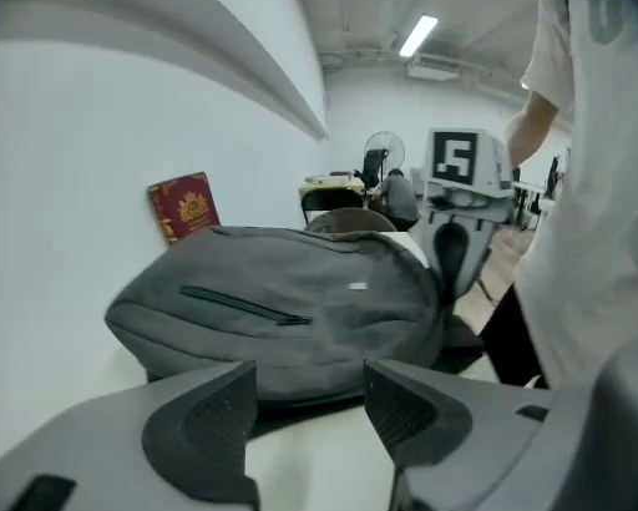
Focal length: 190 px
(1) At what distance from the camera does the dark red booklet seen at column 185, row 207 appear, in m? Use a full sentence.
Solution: The dark red booklet seen at column 185, row 207 appears at a camera distance of 0.408 metres.
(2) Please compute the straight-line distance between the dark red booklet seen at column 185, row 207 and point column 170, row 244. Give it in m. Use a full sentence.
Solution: A straight line from the dark red booklet seen at column 185, row 207 to point column 170, row 244 would be 0.102 metres long.
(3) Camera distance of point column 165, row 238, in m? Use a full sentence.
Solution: The z-distance from the camera to point column 165, row 238 is 0.392 metres.
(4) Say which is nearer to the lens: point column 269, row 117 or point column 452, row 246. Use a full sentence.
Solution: Between point column 452, row 246 and point column 269, row 117, the nearer to the camera turns out to be point column 452, row 246.
